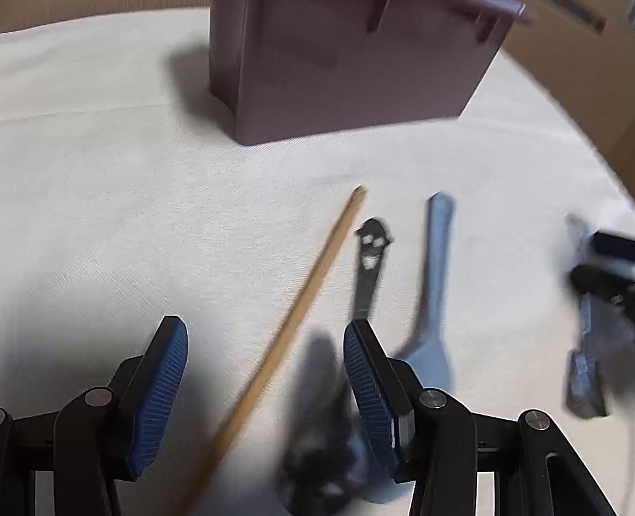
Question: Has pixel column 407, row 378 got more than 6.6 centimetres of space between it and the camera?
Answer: yes

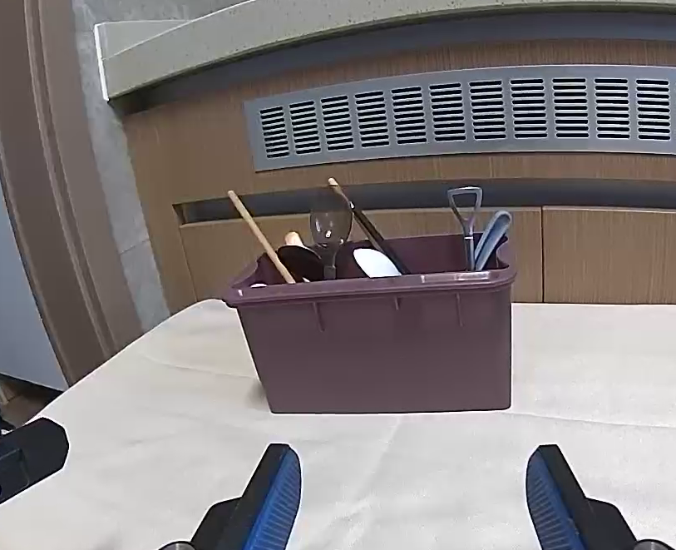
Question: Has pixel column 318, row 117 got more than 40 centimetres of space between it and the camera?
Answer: yes

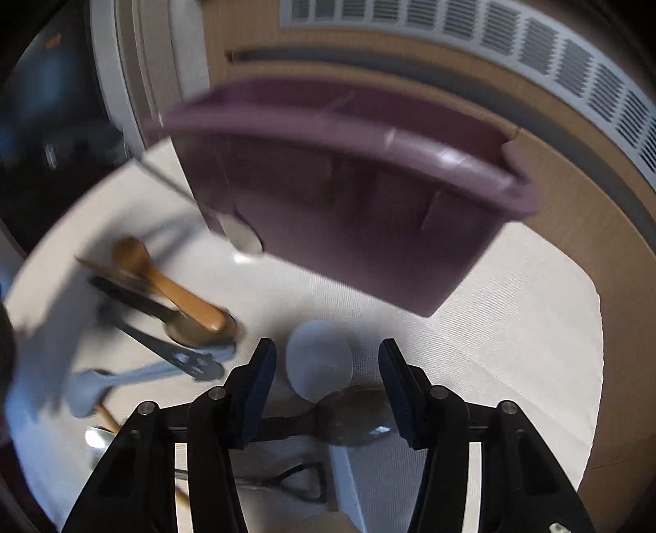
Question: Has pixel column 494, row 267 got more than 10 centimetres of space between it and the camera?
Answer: yes

